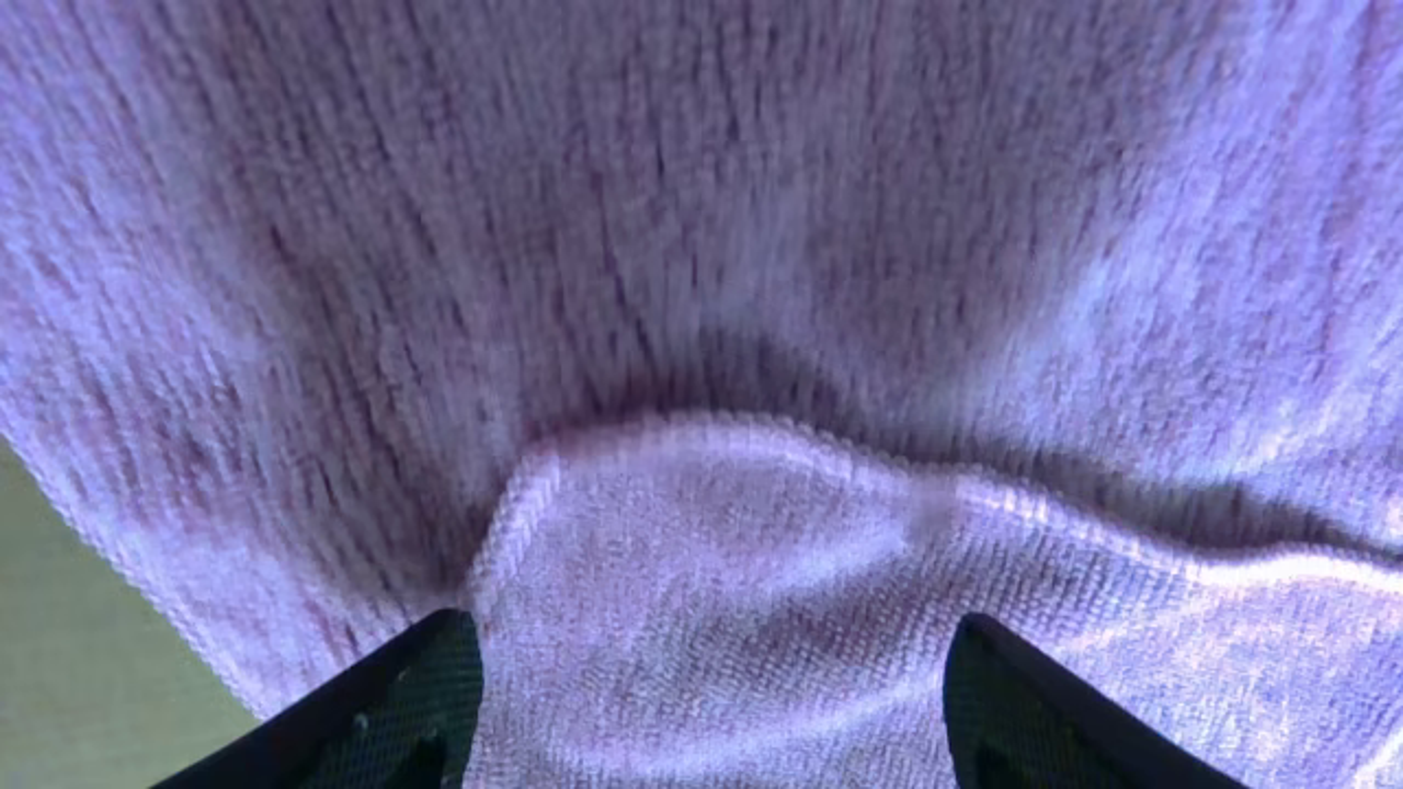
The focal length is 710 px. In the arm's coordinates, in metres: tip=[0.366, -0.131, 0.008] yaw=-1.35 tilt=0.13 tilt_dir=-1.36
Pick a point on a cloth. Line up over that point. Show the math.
Cloth: at (411, 233)
Going straight down, the gripper lands at: (689, 584)
Error right in the image ≈ -0.032 m
Error up in the image ≈ 0.053 m
Image right, in the arm's axes = (cos(yaw), sin(yaw)) = (cos(-1.35), sin(-1.35)) = (0.219, -0.976)
Image up, in the arm's axes = (-sin(yaw), cos(yaw)) = (0.976, 0.219)
Move = error right · image right + error up · image up = -0.032 · (0.219, -0.976) + 0.053 · (0.976, 0.219) = (0.045, 0.043) m
Goal = tip + move = (0.366, -0.131) + (0.045, 0.043) = (0.411, -0.088) m
Distance to move = √(0.045² + 0.043²) = 0.062 m
Lined up already (within 0.02 m)? 0.062 ≥ 0.02, so no
